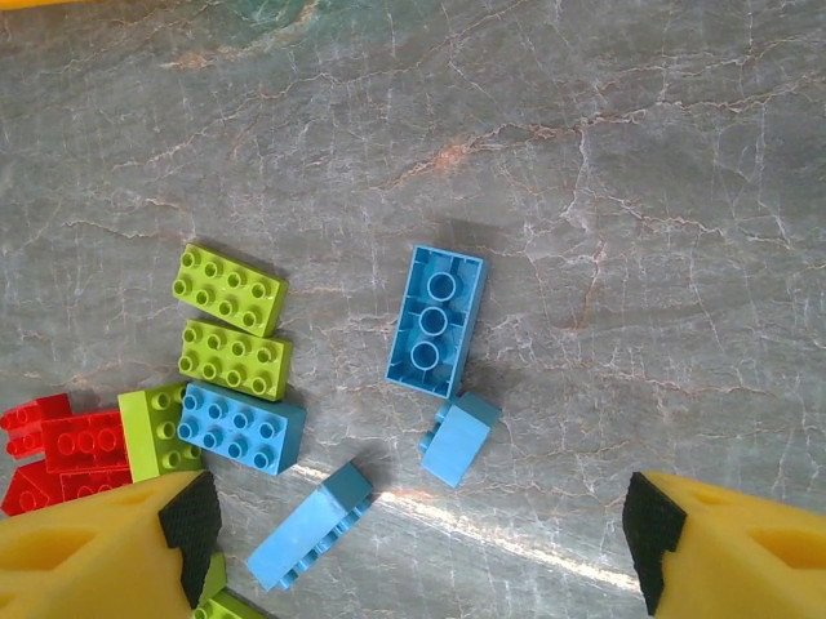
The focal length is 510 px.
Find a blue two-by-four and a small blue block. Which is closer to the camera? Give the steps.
Blue two-by-four: at (241, 427), depth ~ 25.9 cm
Small blue block: at (458, 440), depth ~ 21.5 cm
Compare the depths: 21.5 < 25.9
Answer: small blue block
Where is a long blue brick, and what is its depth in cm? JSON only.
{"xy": [435, 321], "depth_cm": 23.3}
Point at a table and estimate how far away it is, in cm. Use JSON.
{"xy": [671, 194], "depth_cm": 21.6}
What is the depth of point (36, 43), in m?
0.322
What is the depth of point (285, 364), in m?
0.270
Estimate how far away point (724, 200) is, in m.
0.210
